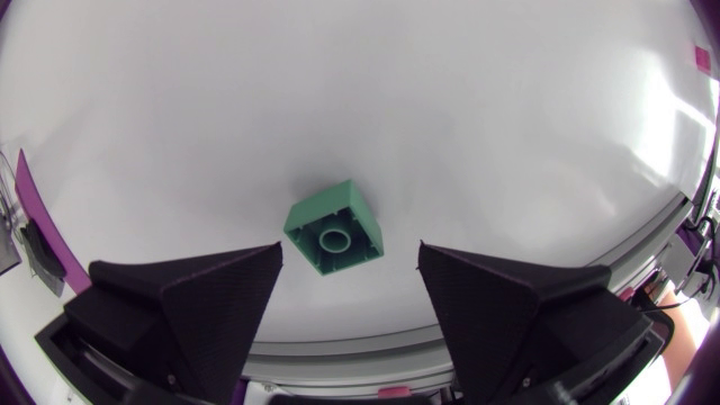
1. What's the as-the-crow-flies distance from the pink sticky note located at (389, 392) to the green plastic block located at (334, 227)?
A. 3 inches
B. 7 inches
B
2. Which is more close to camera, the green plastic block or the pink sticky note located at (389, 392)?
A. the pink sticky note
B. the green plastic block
B
